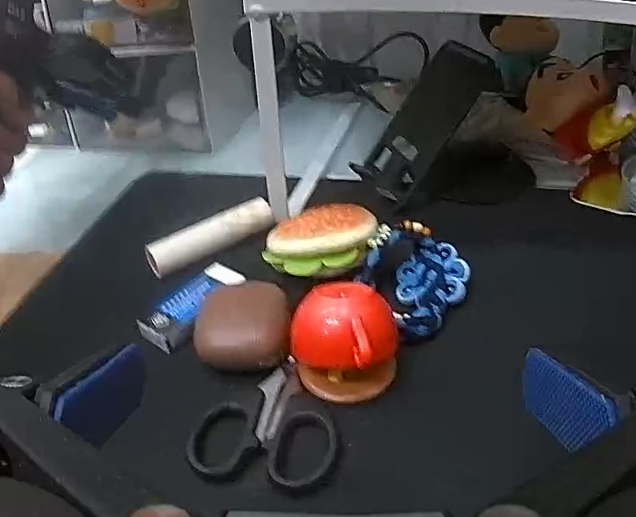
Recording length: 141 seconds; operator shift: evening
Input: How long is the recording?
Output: 141 seconds
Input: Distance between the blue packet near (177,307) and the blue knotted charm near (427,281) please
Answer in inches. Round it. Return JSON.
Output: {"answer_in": 5}
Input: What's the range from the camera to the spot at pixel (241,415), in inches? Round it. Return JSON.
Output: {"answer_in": 10}
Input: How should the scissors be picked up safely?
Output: Grip them by the black handles and keep clear of the blades.
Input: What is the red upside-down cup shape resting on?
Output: A round brown base
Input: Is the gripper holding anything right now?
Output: No, the gripper is open and isn't holding anything.
